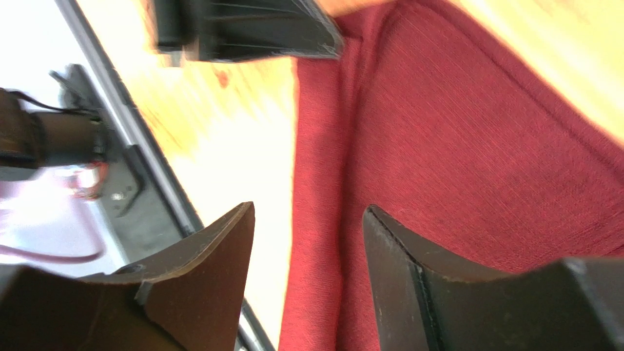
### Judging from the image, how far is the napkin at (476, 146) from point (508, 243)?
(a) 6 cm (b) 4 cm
a

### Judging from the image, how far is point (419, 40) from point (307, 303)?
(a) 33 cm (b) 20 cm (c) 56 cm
b

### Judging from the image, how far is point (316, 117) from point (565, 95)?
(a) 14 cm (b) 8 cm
a

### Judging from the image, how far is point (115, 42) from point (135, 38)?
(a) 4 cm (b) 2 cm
a

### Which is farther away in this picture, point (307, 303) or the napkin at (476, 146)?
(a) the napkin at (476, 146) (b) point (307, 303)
b

